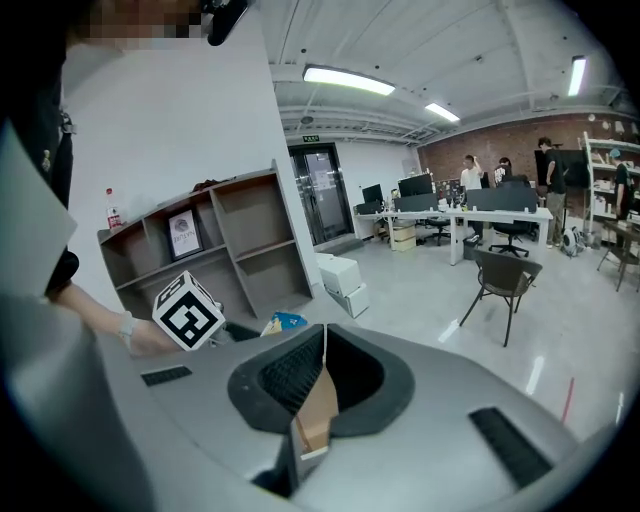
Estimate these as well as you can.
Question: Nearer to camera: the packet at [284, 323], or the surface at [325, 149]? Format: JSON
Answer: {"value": "packet at [284, 323]"}

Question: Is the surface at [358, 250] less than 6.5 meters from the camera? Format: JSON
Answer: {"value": true}

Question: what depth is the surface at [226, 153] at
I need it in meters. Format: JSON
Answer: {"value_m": 0.552}

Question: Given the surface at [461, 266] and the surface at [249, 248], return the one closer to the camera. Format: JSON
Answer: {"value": "surface at [249, 248]"}

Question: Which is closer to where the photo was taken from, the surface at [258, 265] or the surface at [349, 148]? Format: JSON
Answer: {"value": "surface at [258, 265]"}

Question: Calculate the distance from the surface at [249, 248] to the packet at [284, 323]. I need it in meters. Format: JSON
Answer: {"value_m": 0.480}

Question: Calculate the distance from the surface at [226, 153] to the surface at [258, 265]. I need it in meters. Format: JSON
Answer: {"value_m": 0.549}

